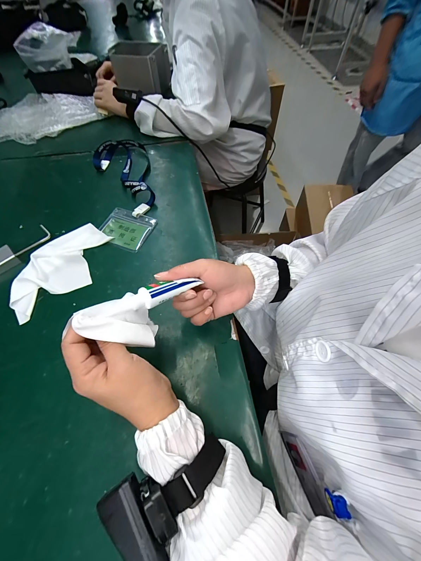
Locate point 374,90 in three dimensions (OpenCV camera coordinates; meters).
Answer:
(0.616, -0.715, 0.856)

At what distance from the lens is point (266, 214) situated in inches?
57.44

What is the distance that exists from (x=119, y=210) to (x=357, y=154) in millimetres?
1111

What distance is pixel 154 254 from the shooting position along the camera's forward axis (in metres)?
0.416

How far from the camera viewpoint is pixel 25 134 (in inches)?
22.94

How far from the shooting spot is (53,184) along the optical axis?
51.2 centimetres

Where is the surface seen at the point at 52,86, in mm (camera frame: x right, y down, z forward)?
(-466, -574, 674)

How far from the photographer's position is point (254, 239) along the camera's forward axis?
1027 millimetres

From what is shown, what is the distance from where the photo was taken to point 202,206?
455mm

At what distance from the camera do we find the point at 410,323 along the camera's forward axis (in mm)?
154

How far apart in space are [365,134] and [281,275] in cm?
100.2

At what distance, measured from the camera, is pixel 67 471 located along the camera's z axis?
0.862 feet

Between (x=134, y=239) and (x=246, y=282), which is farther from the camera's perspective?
(x=134, y=239)

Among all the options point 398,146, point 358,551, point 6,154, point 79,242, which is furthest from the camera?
point 398,146

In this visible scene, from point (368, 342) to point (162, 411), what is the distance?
18.6 cm

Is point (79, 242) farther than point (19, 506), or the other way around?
point (79, 242)

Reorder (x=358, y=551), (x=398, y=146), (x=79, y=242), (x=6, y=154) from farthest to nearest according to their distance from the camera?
(x=398, y=146), (x=6, y=154), (x=79, y=242), (x=358, y=551)

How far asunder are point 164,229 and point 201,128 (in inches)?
12.08

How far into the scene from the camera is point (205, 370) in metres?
0.312

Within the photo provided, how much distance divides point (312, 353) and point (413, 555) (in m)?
0.142

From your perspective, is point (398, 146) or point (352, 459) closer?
point (352, 459)

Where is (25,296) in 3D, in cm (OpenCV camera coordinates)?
(-29.5, 2.6, 36.4)

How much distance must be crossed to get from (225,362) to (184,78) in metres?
0.631
